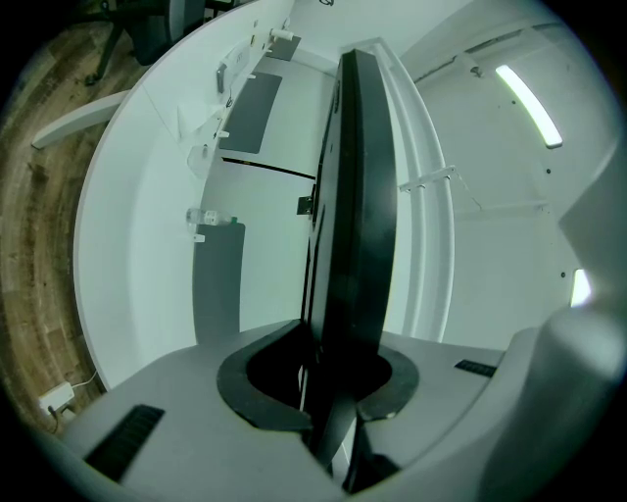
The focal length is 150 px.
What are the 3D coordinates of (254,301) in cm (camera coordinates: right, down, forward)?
(-45.5, 39.0, 104.8)

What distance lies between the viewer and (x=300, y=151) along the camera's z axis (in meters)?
1.220

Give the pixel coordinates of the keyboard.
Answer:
[358, 196]

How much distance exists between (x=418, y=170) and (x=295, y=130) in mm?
1161

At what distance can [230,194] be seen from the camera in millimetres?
999

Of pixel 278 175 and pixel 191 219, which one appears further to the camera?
pixel 278 175

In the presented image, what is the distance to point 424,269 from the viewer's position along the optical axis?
0.914 meters

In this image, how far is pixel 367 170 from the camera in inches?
2.20

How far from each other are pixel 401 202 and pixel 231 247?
1.275 meters

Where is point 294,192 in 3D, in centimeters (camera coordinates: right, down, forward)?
(-16.6, -48.7, 119.5)

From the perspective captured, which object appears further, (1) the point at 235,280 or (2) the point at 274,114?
(2) the point at 274,114

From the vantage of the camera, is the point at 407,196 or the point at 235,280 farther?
the point at 407,196

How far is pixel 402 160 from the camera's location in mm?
1117

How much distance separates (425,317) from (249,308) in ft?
4.256

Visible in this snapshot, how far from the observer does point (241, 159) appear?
102.4 centimetres

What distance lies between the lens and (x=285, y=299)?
113.6 cm

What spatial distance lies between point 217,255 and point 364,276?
2.698 feet

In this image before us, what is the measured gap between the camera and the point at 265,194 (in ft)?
3.618
